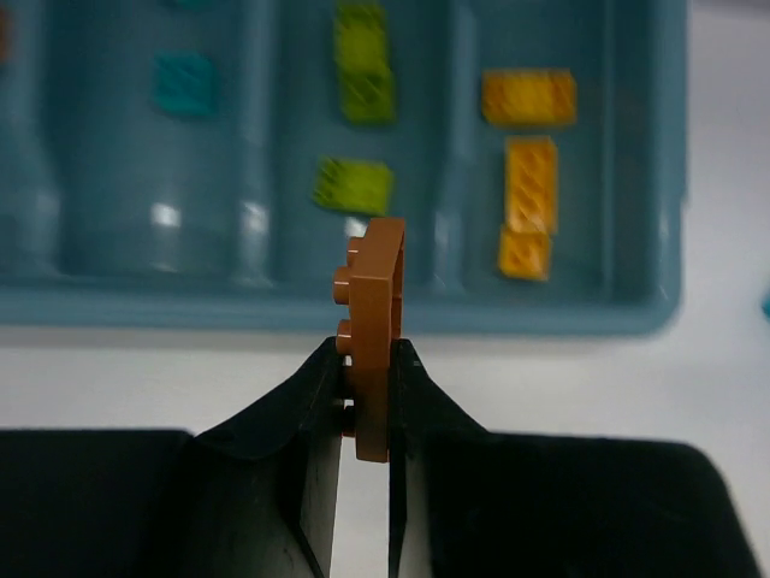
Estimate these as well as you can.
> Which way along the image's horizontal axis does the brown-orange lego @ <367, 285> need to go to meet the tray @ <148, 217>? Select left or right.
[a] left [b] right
[a] left
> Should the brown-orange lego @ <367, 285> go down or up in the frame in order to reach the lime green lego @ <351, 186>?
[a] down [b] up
[b] up
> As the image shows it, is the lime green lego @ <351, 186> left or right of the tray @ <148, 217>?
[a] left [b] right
[b] right
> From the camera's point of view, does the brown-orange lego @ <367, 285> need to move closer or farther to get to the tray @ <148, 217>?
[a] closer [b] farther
[b] farther
